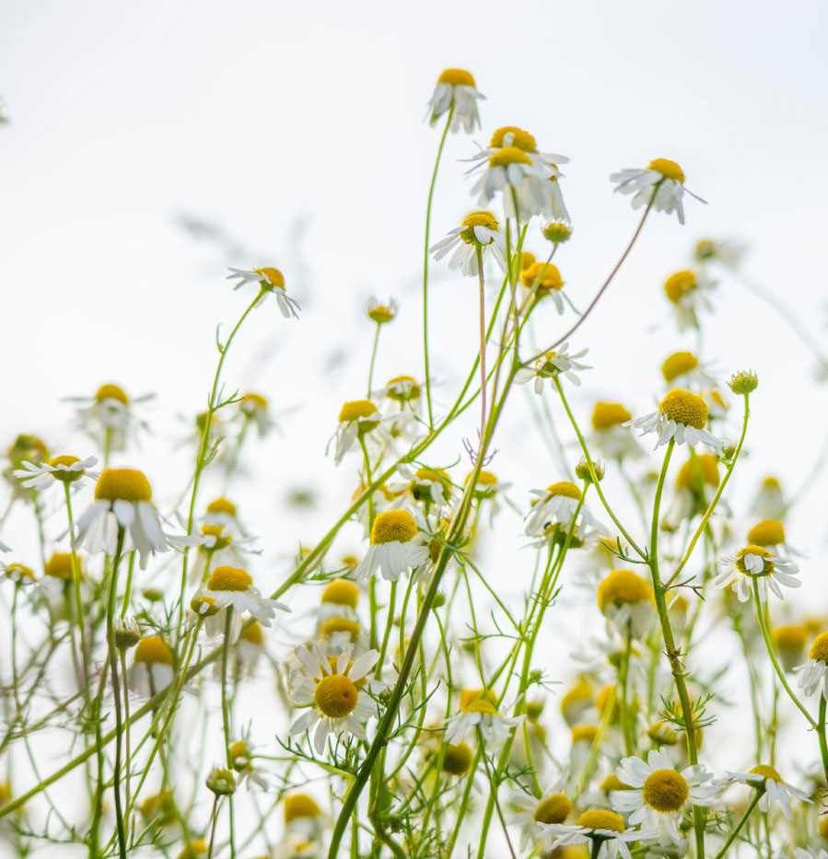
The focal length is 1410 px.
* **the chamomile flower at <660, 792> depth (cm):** 25.8
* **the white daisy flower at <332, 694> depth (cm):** 26.1
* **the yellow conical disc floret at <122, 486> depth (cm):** 23.7
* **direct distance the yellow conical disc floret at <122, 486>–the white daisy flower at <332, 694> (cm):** 5.7
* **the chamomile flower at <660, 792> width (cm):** 1.9
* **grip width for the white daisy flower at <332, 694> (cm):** 1.8
